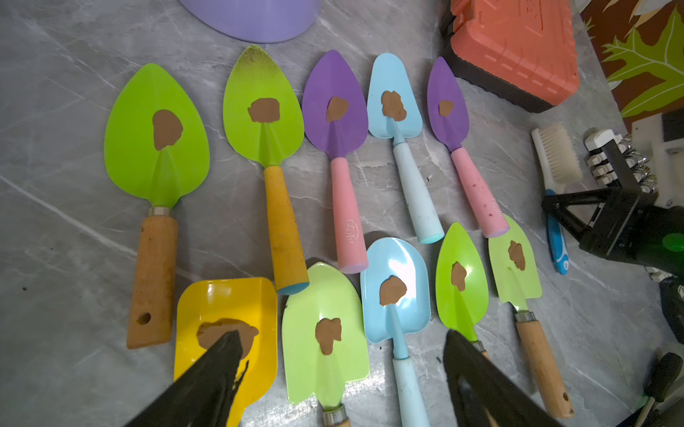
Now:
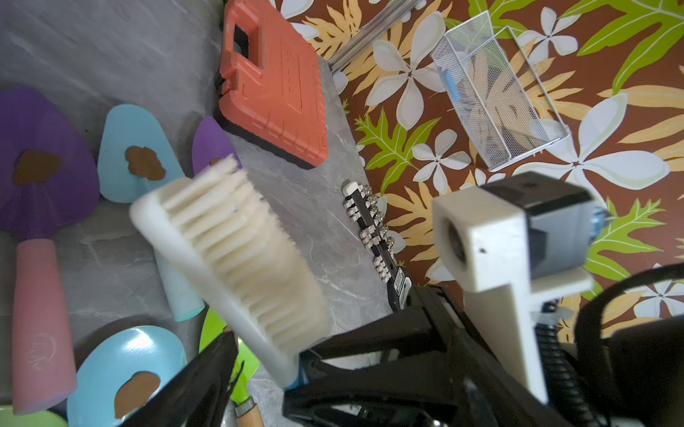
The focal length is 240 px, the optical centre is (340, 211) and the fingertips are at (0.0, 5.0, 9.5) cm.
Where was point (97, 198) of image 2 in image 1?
[366, 132]
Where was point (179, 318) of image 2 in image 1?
[424, 240]
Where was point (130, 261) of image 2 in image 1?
[383, 187]
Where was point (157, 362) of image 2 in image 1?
[406, 273]
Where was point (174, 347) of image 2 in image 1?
[419, 265]
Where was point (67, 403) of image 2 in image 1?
[360, 277]
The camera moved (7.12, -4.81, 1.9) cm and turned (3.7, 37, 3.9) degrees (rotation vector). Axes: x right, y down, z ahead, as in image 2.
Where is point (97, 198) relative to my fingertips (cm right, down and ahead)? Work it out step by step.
In image 1: (366, 132)
Lens distortion: small
Corrected for the turn = (366, 132) rotated by (-3.7, -37, -3.9) degrees = (192, 142)
Disparity in x = 192 - 97 = 95 px
Pixels from centre = 192 - 340 = -148 px
Depth = (focal length * move right - pixels from centre * move ahead) / disparity = (240 * 7.12 - (-148) * 1.9) / 95 = (1708.8 - (-281.2)) / 95 = 1990 / 95 = 20.9 cm
Right of the camera = (x - centre x) * depth / focal length = (97 - 340) * 20.9 / 240 = -21.2 cm
Down from the camera = (y - centre y) * depth / focal length = (198 - 211) * 20.9 / 240 = -1.1 cm
Offset = (right, down, depth) - fingertips = (-21.2, -1.1, 20.9) - (0.0, 5.0, 9.5) = (-21.2, -6.1, 11.4) cm
Between the fingers? no
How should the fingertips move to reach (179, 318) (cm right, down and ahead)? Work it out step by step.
In image 1: (424, 240)
Lens distortion: small
Corrected for the turn = (424, 240) rotated by (-3.7, -37, -3.9) degrees = (266, 256)
Disparity in x = 266 - 179 = 87 px
Pixels from centre = 266 - 340 = -74 px
Depth = (focal length * move right - pixels from centre * move ahead) / disparity = (240 * 7.12 - (-74) * 1.9) / 87 = (1708.8 - (-140.6)) / 87 = 1849.4 / 87 = 21.3 cm
Right of the camera: about -14.3 cm
Down from the camera: about 8.9 cm
Offset = (right, down, depth) - fingertips = (-14.3, 8.9, 21.3) - (0.0, 5.0, 9.5) = (-14.3, 3.9, 11.8) cm
Between the fingers? no
